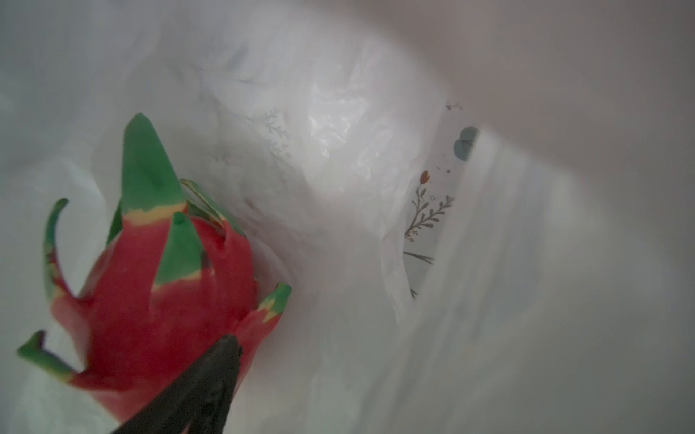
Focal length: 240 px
(1) Would you say the red-pink dragon fruit seen at 161,293 is less than 190 millimeters from the gripper's fingertips? Answer yes or no.
Solution: Yes
